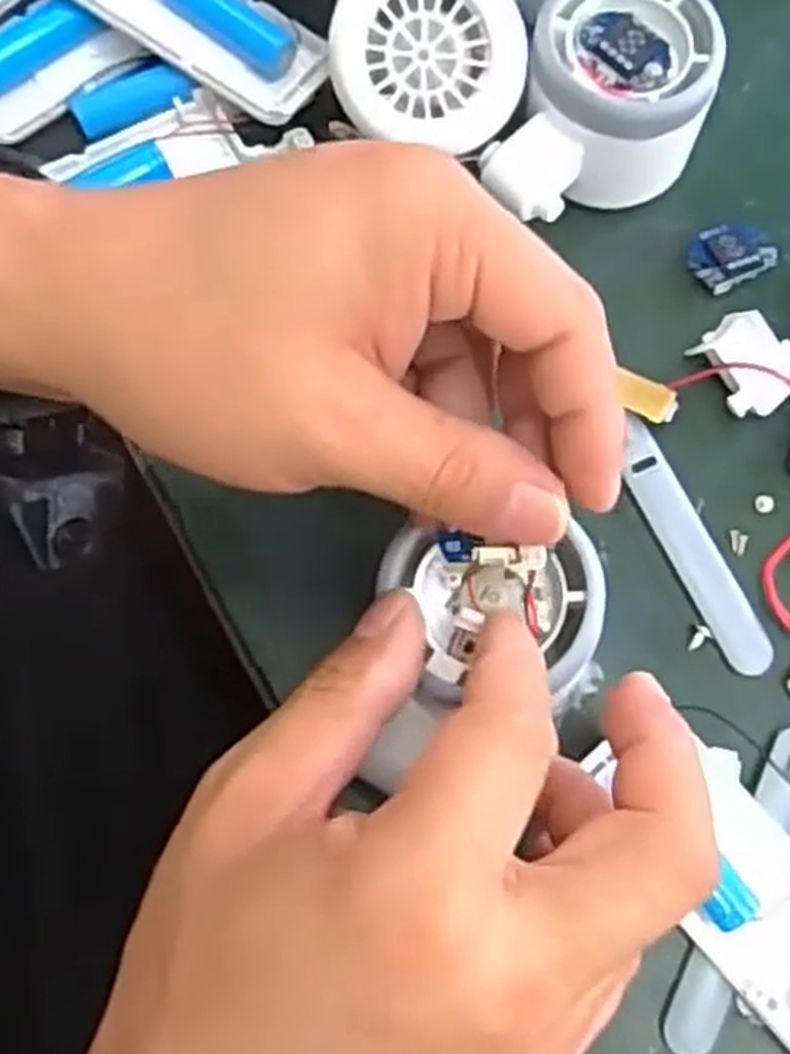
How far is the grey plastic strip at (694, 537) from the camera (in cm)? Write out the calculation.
Opposite edges: (626, 425), (767, 670)
Actual size ~ 8.8 cm
Size in pixels = sqrt((767 - 626)**2 + (670 - 425)**2) = 283 px
Focal length ~ 1050 px
Distance from the camera = focal length * actual size / size in pixels = 1050 * 8.8 / 283 = 32.7 cm
